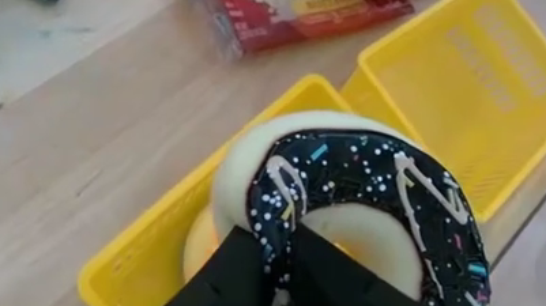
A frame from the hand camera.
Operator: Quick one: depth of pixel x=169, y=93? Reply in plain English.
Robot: From the viewpoint of this photo, pixel x=169, y=93 is 256 millimetres away.
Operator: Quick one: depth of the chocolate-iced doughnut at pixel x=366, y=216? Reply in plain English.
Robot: From the viewpoint of this photo, the chocolate-iced doughnut at pixel x=366, y=216 is 112 millimetres away.
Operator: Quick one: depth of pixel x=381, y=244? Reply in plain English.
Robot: From the viewpoint of this photo, pixel x=381, y=244 is 112 millimetres away.
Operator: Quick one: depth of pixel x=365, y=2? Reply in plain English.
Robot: From the viewpoint of this photo, pixel x=365, y=2 is 323 millimetres away.
